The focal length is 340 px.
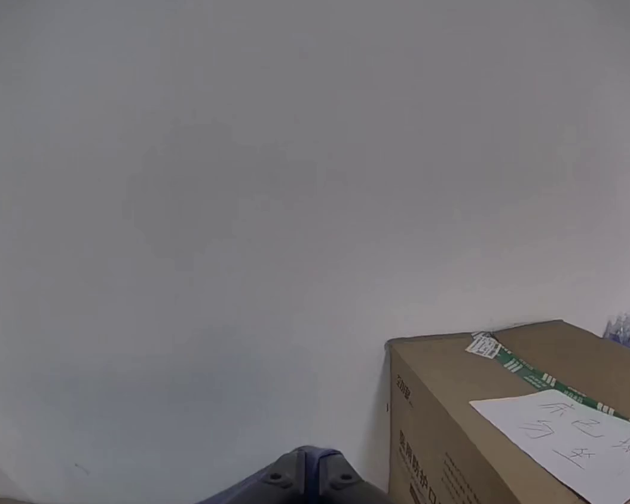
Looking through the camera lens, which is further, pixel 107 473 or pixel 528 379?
pixel 107 473

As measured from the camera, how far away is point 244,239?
72.6 cm

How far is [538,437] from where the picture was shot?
33.0cm

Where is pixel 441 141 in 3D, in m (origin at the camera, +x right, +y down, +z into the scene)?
(0.291, -0.266, 0.745)

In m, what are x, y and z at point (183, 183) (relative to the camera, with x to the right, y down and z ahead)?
(-0.285, -0.157, 0.708)

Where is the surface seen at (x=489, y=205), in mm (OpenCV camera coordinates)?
(422, -126, 766)

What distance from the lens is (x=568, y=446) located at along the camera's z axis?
295 mm

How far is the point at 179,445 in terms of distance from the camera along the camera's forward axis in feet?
2.423

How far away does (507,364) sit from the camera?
22.66 inches

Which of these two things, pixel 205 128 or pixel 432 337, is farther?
pixel 432 337

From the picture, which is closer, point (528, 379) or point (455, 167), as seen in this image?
point (528, 379)

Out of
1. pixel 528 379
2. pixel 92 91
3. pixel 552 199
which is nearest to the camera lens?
pixel 528 379

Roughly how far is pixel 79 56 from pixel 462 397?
1146 millimetres

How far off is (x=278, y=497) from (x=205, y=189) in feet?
2.329

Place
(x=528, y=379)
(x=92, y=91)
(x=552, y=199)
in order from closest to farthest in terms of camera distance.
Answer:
1. (x=528, y=379)
2. (x=92, y=91)
3. (x=552, y=199)

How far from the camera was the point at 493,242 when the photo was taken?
0.774 meters

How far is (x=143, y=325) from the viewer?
71.9cm

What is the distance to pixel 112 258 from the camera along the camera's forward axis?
70.4cm

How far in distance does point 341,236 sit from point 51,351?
80.7cm

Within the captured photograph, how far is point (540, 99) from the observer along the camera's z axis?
2.494ft

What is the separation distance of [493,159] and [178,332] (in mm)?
861

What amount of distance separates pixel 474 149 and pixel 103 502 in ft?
4.783

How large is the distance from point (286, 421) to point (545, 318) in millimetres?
768
